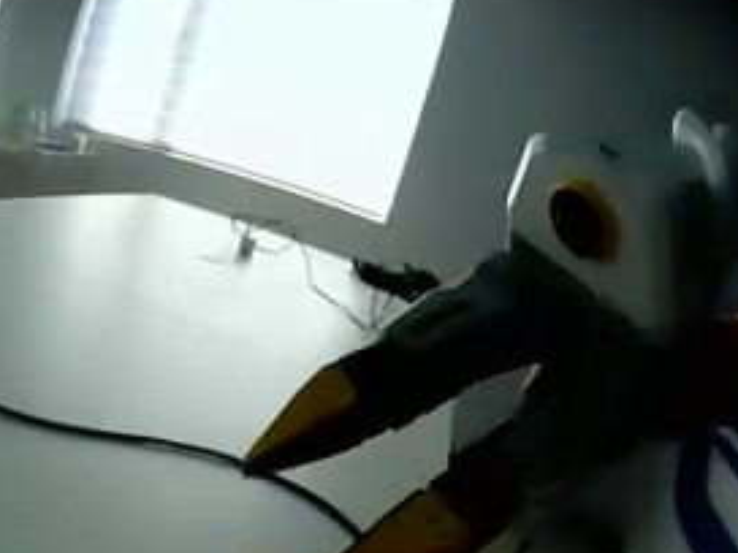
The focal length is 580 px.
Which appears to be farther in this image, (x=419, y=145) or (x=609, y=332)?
(x=419, y=145)

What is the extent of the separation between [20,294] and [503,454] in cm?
76.4

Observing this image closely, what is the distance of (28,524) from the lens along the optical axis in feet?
1.049

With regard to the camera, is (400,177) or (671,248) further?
(400,177)

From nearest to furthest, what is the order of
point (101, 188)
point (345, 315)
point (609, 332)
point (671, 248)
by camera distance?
point (671, 248)
point (609, 332)
point (345, 315)
point (101, 188)

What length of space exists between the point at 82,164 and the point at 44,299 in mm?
2136

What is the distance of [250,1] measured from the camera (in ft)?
8.254

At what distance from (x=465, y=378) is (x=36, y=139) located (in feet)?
9.826

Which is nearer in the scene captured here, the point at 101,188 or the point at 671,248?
the point at 671,248

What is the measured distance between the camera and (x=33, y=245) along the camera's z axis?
97.8cm

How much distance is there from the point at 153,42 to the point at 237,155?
79.1 cm

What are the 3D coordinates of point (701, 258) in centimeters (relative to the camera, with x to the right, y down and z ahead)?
(10.8, -1.1, 16.3)

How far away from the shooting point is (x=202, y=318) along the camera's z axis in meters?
0.888

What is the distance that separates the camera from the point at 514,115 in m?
2.253

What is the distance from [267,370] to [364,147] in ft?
6.046

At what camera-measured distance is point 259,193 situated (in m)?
2.520

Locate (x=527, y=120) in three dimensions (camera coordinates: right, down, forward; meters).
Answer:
(0.668, -0.649, 2.244)

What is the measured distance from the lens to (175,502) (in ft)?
1.376

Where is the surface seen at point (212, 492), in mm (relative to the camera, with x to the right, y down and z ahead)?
(-131, 185, 454)

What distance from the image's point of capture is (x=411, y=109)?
2422 millimetres

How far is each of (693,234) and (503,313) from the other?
7.9 centimetres

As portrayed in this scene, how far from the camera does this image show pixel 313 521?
1.543 ft

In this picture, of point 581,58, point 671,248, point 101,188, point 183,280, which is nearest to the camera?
point 671,248
